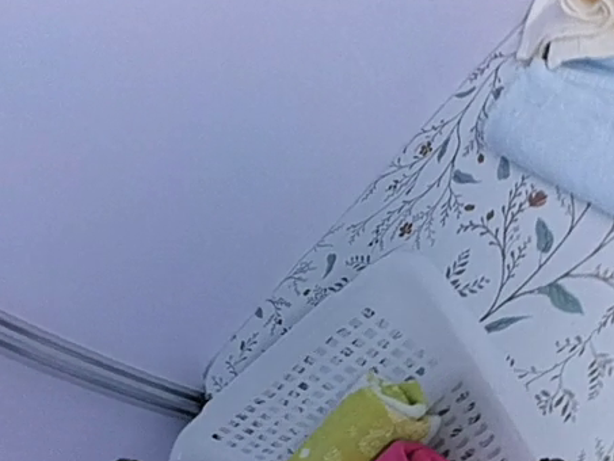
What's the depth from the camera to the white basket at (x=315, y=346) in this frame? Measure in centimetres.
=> About 27.9 cm.
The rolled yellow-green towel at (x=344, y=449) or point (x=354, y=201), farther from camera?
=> Point (x=354, y=201).
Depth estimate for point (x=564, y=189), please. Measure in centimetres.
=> About 30.8 cm.
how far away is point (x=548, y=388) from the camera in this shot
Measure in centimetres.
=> About 25.7 cm.
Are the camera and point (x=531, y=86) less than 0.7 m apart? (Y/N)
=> Y.
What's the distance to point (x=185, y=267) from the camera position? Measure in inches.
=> About 18.4 in.
